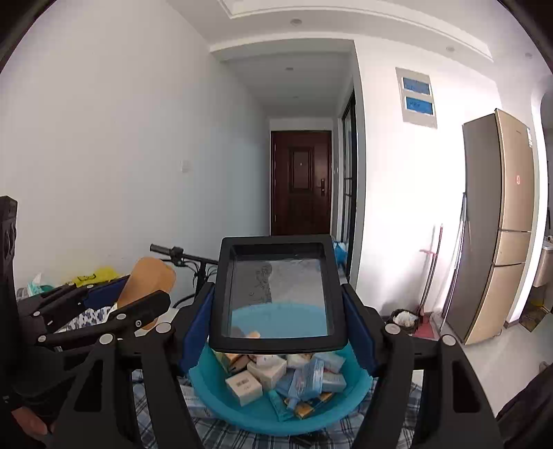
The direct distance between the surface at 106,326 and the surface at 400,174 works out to 166.9 cm.
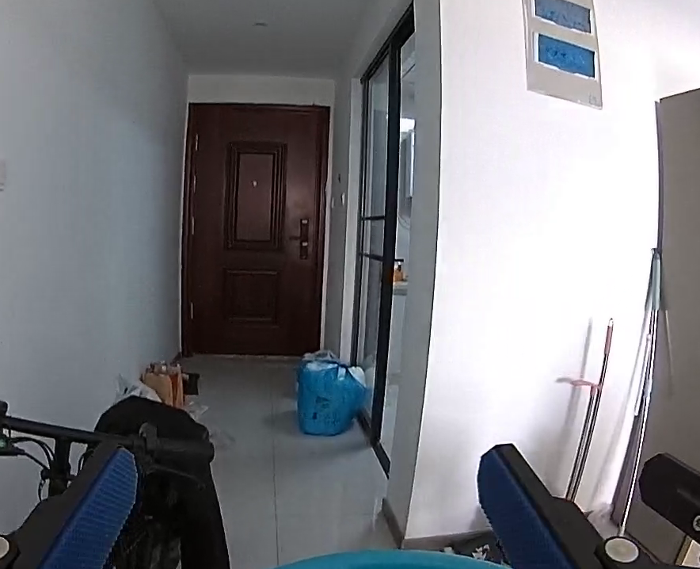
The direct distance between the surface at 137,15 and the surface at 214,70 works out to 172.4 cm.
